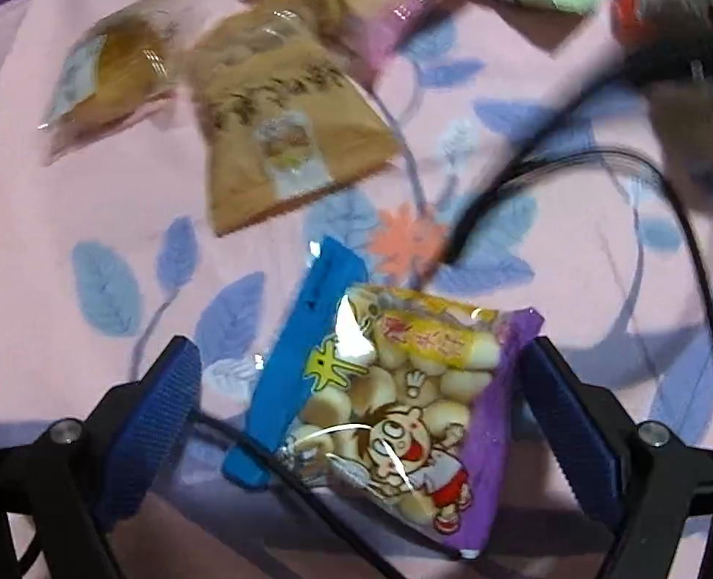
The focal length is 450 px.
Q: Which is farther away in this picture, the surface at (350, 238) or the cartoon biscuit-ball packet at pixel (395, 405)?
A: the surface at (350, 238)
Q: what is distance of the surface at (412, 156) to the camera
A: 153 millimetres
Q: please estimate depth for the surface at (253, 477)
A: 117 millimetres
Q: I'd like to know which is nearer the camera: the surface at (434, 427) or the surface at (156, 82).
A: the surface at (434, 427)
